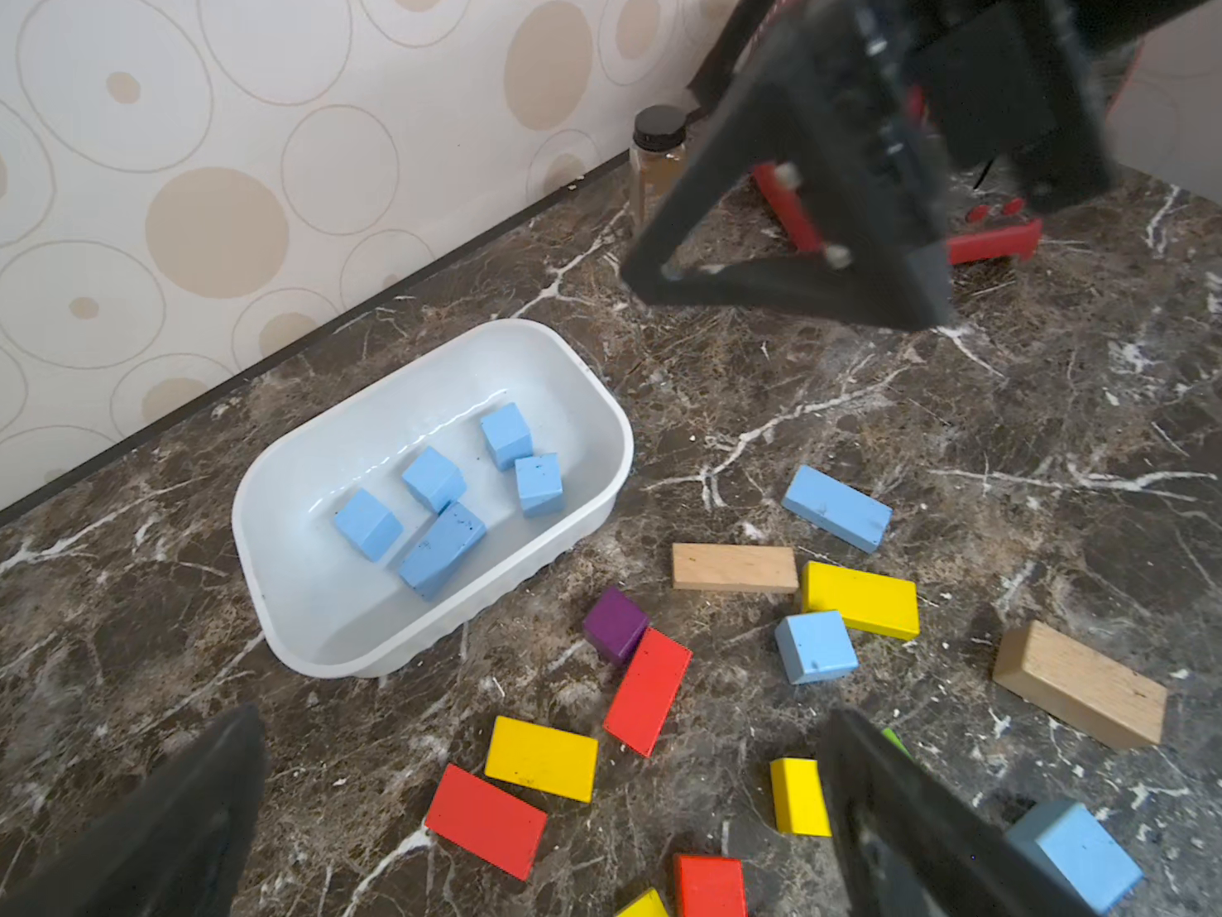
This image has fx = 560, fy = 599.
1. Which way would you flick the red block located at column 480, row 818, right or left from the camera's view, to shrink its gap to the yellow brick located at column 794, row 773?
right
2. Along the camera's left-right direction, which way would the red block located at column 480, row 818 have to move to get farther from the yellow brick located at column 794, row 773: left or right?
left
